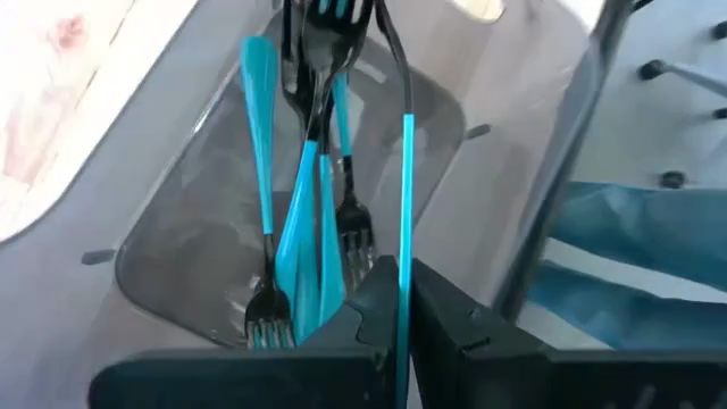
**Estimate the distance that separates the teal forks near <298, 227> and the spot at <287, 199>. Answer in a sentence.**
The straight-line distance between the teal forks near <298, 227> and the spot at <287, 199> is 2.3cm.

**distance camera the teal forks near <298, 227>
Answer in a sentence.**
From where the picture was taken, the teal forks near <298, 227> are about 17.3cm away.

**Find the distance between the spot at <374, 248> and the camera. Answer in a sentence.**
Relative to the camera, the spot at <374, 248> sits at a depth of 19.3cm.

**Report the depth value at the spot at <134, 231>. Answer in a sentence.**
Judging by eye, the spot at <134, 231> is 17.4cm from the camera.

